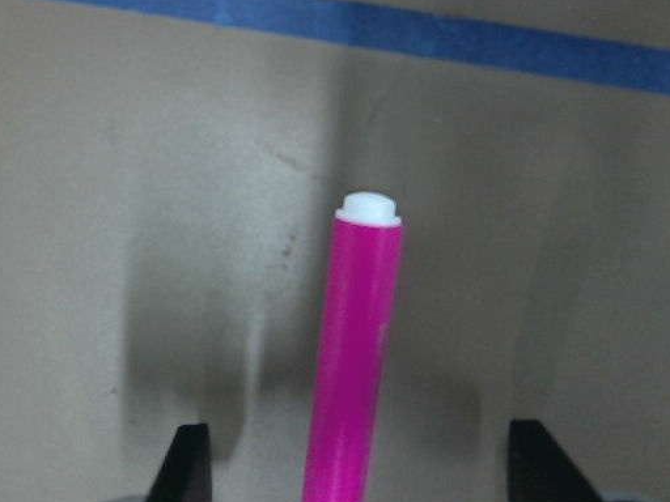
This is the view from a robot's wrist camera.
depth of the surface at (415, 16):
0.14m
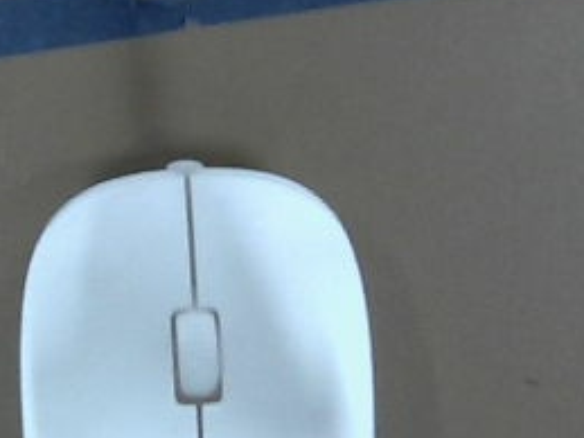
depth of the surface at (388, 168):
0.18m
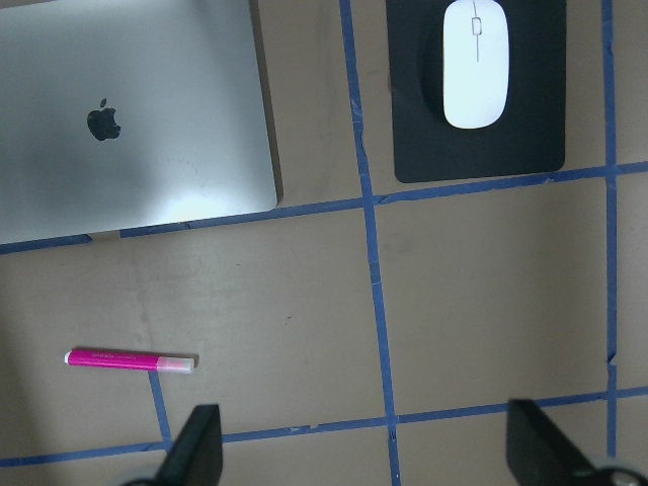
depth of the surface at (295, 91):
0.44m
